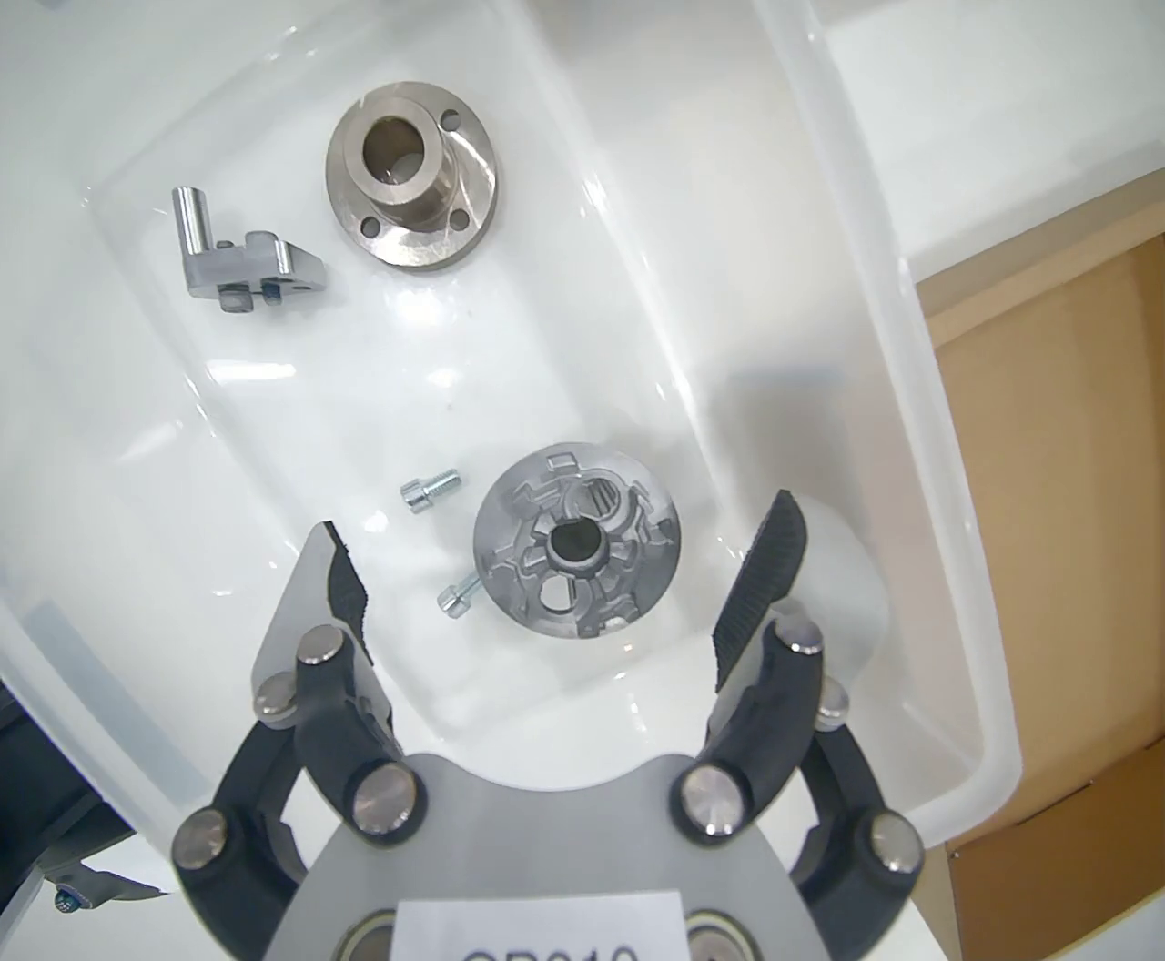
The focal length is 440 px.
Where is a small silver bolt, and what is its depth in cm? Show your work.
Location: (419, 491)
Edges: (405, 502), (459, 475)
Size in pixels = √((459 − 405)² + (502 − 475)²) = 60 px
Actual size ≈ 2.5 cm
Depth = focal length × actual size ÷ size in pixels = 440 × 2.5 ÷ 60 = 18.3 cm
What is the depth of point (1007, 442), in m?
0.170
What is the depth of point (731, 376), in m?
0.170
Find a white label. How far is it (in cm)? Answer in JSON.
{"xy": [612, 925], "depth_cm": 4.5}
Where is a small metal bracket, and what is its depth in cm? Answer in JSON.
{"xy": [268, 268], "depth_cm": 13.5}
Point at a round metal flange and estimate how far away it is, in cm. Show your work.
Location: (422, 135)
Edges: (411, 82), (411, 268)
Size in pixels = 268 − 82 = 186 px
Actual size ≈ 6.0 cm
Depth = focal length × actual size ÷ size in pixels = 440 × 6.0 ÷ 186 = 14.2 cm
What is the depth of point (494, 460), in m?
0.177
